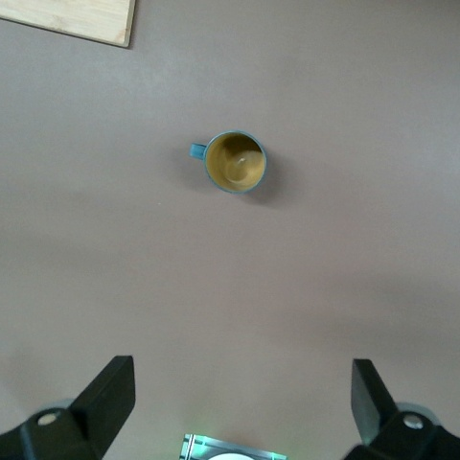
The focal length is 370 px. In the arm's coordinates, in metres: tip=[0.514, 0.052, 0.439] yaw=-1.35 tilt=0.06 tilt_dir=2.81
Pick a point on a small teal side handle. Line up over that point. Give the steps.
Small teal side handle: pixel (196, 149)
Going straight down, the gripper lands at: (270, 222)
Offset right in the picture ≈ -0.095 m
Offset up in the picture ≈ 0.114 m
Picture right, in the arm's axes = (cos(yaw), sin(yaw)) = (cos(-1.35), sin(-1.35)) = (0.219, -0.976)
Picture up, in the arm's axes = (-sin(yaw), cos(yaw)) = (0.976, 0.219)
Move = offset right · picture right + offset up · picture up = -0.095 · (0.219, -0.976) + 0.114 · (0.976, 0.219) = (0.090, 0.118) m
Target = tip + move = (0.514, 0.052) + (0.090, 0.118) = (0.604, 0.170) m
Distance to move = √(0.090² + 0.118²) = 0.148 m
Lined up already (within 0.02 m)? 0.148 ≥ 0.02, so no
